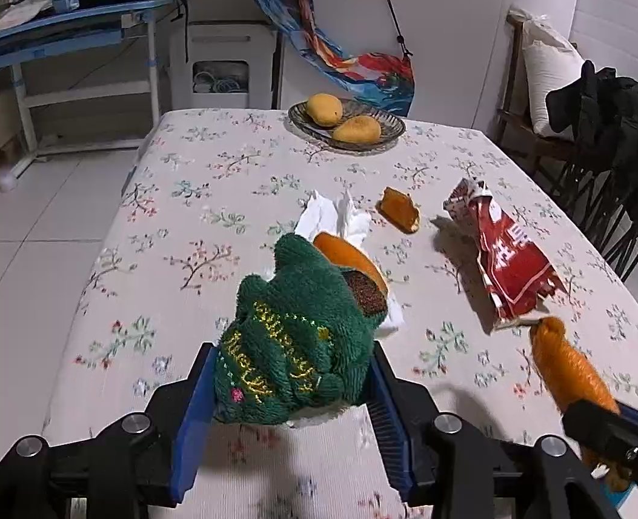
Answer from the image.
**Question:** distance from pixel column 306, row 440 to the green cloth seen at column 290, row 349 (cm)?
**Answer:** 9.1 centimetres.

**Question:** If I'm looking through this camera, how far away is the green cloth seen at column 290, row 349 (cm)?
**Answer:** 10.7 centimetres.

**Question:** Does the table seen at column 181, row 204 fall at a range of less than 73 centimetres from the camera?
**Answer:** Yes.

**Question:** Which has the larger depth value, pixel column 403, row 398 or pixel column 306, row 440?
**Answer:** Pixel column 306, row 440.

**Question:** Checking: how far is pixel column 573, row 358 from my camera right now (cm)?
**Answer:** 13.7 centimetres.

**Question:** Does the camera see pixel column 122, row 172 from a shorter distance than pixel column 475, row 121?
**Answer:** Yes.

**Question:** What's the depth of pixel column 185, row 200 in this frame (cm)?
**Answer:** 31.3 centimetres.

**Question:** How far away does pixel column 415, row 512 sit from the point where this was shot (cm)?
**Answer:** 14.7 centimetres.

